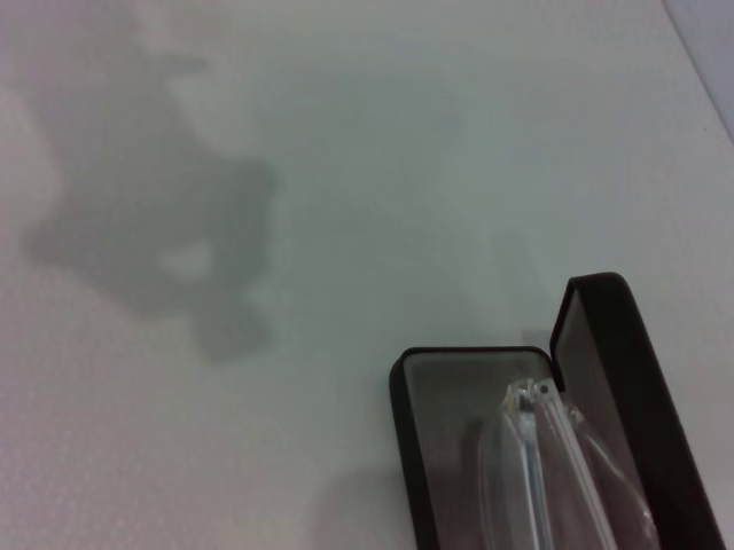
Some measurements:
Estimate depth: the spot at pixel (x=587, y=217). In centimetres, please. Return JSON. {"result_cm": 37.1}
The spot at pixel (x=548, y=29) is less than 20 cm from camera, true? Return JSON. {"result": false}
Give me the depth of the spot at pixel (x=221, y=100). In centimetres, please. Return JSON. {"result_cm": 32.7}
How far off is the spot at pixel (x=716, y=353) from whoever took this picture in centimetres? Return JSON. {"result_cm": 35.7}
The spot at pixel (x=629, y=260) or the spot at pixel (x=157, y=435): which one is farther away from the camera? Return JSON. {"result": "spot at pixel (x=629, y=260)"}
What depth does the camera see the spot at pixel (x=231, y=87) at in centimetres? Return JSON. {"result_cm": 33.3}
